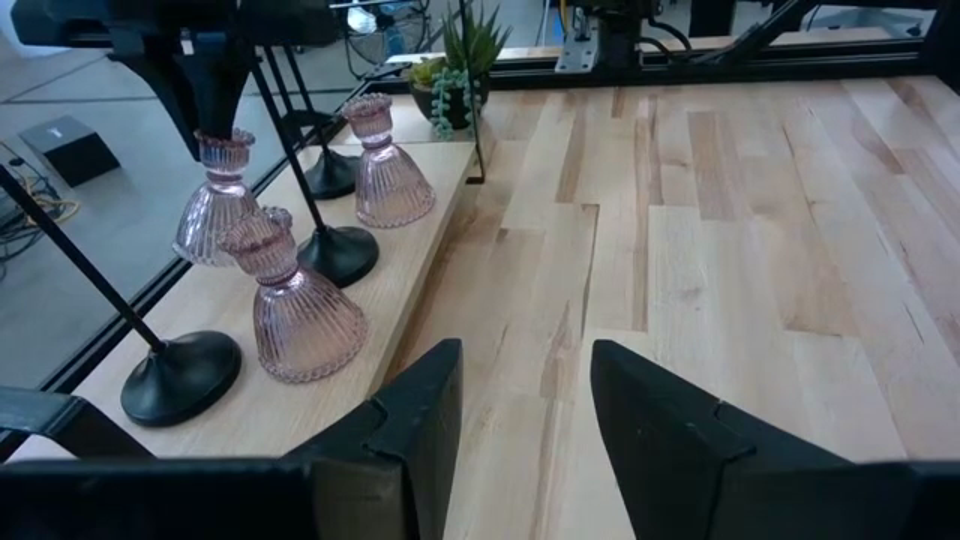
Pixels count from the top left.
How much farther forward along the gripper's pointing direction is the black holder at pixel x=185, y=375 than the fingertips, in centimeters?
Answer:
14.7 centimeters
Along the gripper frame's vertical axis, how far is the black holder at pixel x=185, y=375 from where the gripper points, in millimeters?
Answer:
down: 96 millimeters
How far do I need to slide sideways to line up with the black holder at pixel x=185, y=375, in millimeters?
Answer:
left: 185 millimeters
